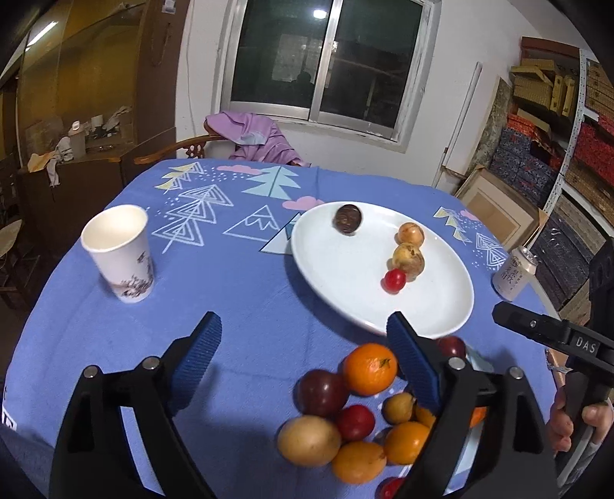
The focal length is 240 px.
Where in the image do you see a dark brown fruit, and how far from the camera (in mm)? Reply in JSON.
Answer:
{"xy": [347, 219], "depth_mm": 330}

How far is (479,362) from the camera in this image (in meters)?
0.210

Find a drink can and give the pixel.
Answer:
[514,272]

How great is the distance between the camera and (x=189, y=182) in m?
0.400

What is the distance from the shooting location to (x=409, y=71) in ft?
3.359

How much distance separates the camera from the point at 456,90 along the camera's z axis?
0.948 meters

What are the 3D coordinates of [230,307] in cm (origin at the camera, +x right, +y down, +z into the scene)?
(-7.4, 5.5, 22.7)

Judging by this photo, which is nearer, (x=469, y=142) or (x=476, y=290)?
(x=476, y=290)

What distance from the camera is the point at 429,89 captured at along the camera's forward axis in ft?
3.258

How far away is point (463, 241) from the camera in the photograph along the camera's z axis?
16.84 inches

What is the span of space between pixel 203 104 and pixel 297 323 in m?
1.329

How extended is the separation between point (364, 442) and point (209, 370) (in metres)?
0.138

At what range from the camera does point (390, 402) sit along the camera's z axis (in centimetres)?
15.9

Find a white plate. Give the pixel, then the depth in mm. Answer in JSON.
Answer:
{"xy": [345, 276], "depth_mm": 280}

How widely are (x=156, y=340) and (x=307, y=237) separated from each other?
0.213m

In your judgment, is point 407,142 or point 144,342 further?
point 407,142

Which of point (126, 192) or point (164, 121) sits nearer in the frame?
point (126, 192)

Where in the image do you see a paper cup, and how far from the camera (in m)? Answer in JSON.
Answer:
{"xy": [118, 257], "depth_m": 0.158}

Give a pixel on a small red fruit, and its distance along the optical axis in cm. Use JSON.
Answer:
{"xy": [394, 280], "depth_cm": 26.4}

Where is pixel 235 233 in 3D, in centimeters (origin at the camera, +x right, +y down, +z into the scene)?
(-9.4, -2.7, 31.8)

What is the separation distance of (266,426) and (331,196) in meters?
0.389

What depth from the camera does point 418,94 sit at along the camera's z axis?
1055 mm
